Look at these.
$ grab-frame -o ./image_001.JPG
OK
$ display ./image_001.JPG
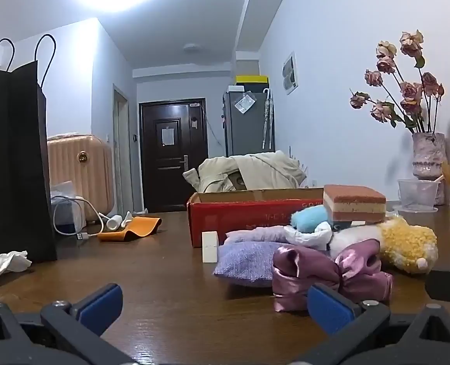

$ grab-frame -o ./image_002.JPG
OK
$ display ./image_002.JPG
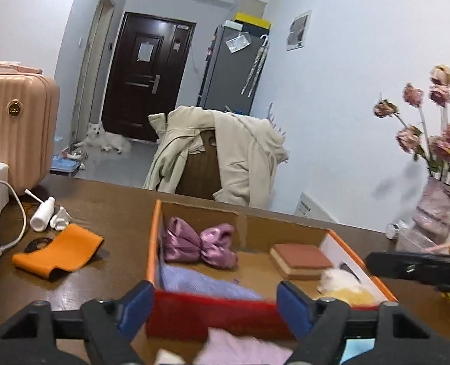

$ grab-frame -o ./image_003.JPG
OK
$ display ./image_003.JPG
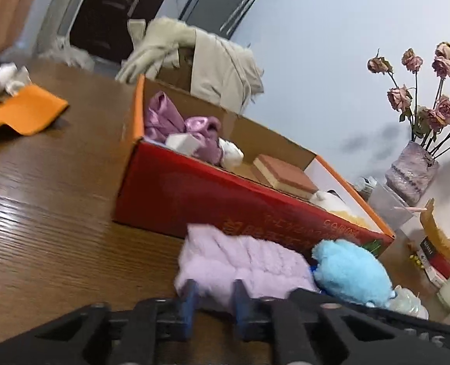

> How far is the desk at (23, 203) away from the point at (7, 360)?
16.2cm
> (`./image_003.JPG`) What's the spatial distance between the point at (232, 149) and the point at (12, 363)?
35.0cm
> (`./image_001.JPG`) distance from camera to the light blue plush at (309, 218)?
39.9cm
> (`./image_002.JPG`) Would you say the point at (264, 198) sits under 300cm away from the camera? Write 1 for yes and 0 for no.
1
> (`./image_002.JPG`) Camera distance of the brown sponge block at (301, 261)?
46.6cm
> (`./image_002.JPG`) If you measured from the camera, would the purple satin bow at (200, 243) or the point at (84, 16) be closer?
The purple satin bow at (200, 243)
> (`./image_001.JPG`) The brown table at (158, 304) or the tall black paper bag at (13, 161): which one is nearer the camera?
The brown table
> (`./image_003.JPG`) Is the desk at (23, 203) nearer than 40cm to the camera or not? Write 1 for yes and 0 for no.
1
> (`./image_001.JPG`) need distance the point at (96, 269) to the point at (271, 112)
321.4cm
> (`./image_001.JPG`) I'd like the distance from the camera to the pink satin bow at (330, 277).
21.8cm
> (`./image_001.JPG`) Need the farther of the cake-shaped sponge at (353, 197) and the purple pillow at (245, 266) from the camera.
The cake-shaped sponge
